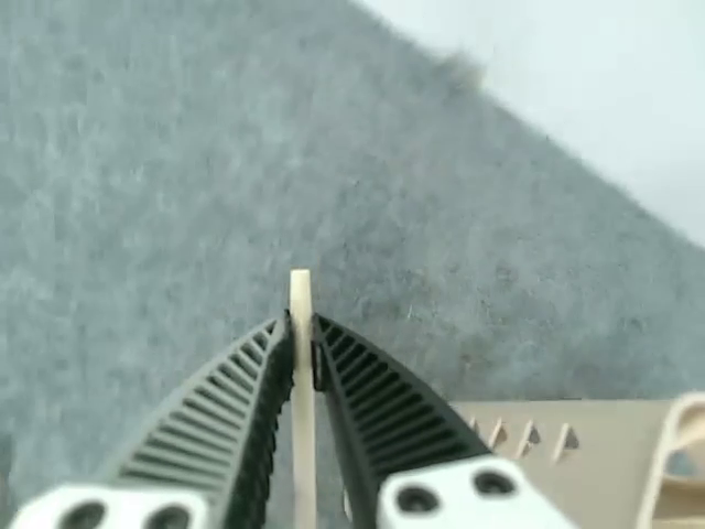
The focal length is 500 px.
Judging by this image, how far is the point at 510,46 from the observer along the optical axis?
0.325 metres

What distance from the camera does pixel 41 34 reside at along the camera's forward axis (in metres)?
0.236

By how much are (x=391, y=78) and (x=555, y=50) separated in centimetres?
10.5

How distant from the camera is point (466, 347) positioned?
0.299 metres

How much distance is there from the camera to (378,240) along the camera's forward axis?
11.48 inches

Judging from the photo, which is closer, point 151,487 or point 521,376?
point 151,487

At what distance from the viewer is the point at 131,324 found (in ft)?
0.742

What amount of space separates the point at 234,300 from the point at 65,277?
7.4 centimetres

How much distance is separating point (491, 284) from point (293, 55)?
184mm

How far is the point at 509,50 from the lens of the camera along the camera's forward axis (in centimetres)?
32.8

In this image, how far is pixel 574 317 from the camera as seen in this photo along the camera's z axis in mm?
334

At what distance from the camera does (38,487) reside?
7.77 inches

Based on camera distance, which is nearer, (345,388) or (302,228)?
(345,388)

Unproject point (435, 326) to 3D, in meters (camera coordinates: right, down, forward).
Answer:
(0.055, 0.039, 0.293)

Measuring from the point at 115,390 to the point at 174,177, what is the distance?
0.342 ft

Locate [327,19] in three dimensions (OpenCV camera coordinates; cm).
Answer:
(-0.9, -14.7, 30.7)
